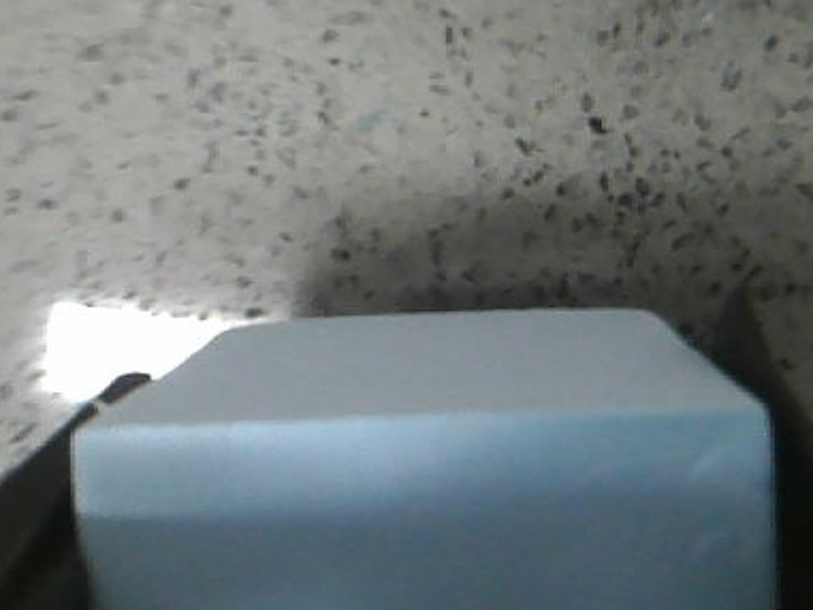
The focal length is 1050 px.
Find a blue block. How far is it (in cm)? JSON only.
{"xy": [457, 502], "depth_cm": 8.9}
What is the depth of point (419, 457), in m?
0.089
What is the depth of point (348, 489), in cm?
9.0
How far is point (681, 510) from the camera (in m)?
0.088
